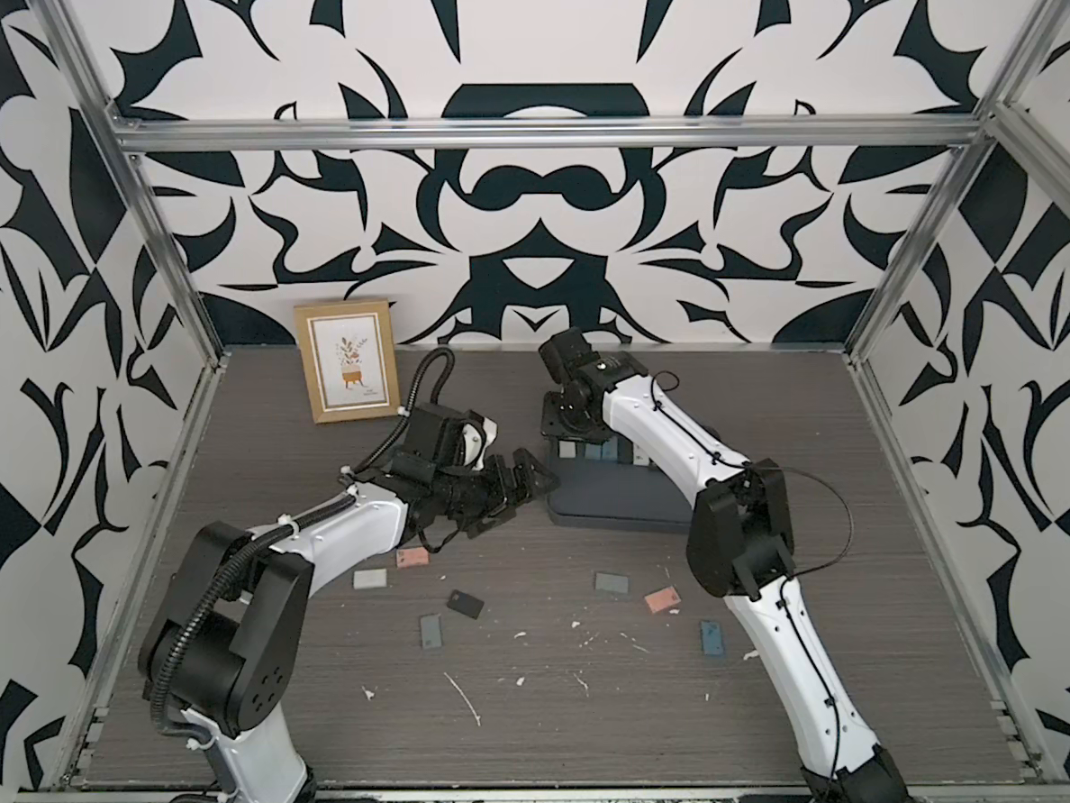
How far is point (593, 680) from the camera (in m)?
0.87
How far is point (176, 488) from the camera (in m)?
1.08
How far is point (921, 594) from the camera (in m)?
0.97
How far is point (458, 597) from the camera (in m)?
0.93
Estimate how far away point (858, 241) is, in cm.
110.4
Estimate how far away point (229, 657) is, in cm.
47.9
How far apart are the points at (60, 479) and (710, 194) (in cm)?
98.9
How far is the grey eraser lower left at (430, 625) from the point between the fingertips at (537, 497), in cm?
22.0
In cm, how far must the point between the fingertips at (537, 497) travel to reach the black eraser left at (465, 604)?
18.0
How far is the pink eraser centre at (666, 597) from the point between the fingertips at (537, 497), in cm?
22.7
